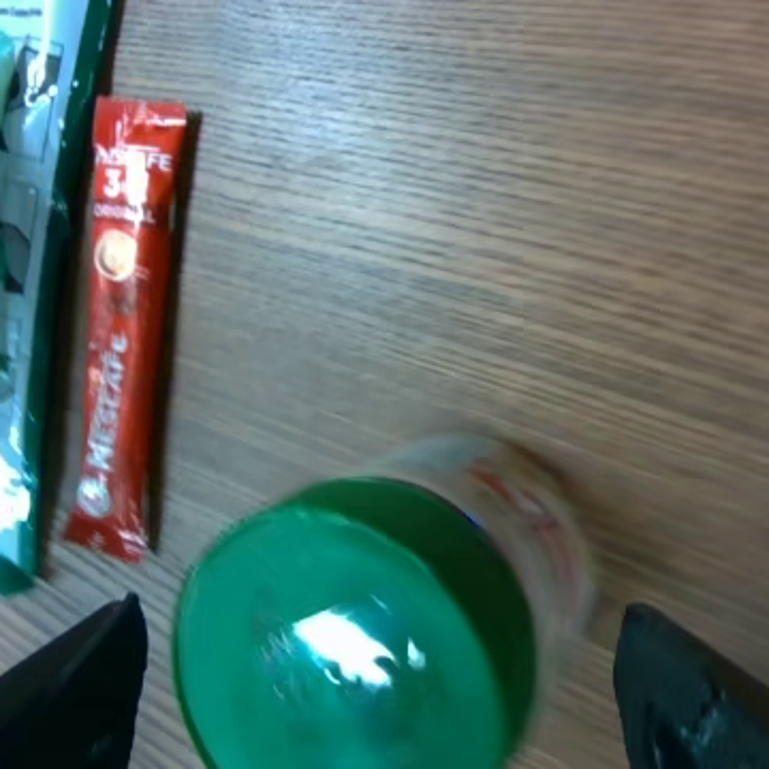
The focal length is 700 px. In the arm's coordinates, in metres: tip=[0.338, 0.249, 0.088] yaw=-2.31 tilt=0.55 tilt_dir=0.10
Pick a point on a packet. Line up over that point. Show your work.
Packet: pixel (137, 127)
Spot straight below the gripper: (410, 607)
Gap right in the image: about -0.127 m
Gap up in the image: about 0.107 m
Image right, in the arm's axes = (cos(yaw), sin(yaw)) = (cos(-2.31), sin(-2.31)) = (-0.674, -0.739)
Image up, in the arm's axes = (-sin(yaw), cos(yaw)) = (0.739, -0.674)
Move = gap right * image right + gap up * image up = -0.127 * (-0.674, -0.739) + 0.107 * (0.739, -0.674) = (0.165, 0.022) m
Goal = tip + move = (0.338, 0.249) + (0.165, 0.022) = (0.503, 0.271) m
Distance to move = sqrt(0.165^2 + 0.022^2) = 0.166 m
Lined up to begin with (within 0.02 m)? 0.166 >= 0.02, so no
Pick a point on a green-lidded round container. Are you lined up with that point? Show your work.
Green-lidded round container: pixel (359, 637)
Spot straight below the gripper: (410, 607)
Gap right in the image: about -0.009 m
Gap up in the image: about -0.007 m
Image right, in the arm's axes = (cos(yaw), sin(yaw)) = (cos(-2.31), sin(-2.31)) = (-0.674, -0.739)
Image up, in the arm's axes = (-sin(yaw), cos(yaw)) = (0.739, -0.674)
Move = gap right * image right + gap up * image up = -0.009 * (-0.674, -0.739) + (-0.007) * (0.739, -0.674) = (0.001, 0.011) m
Goal = tip + move = (0.338, 0.249) + (0.001, 0.011) = (0.339, 0.260) m
Distance to move = sqrt(0.001^2 + 0.011^2) = 0.011 m
Lined up (within 0.02 m)? 0.011 < 0.02, so yes
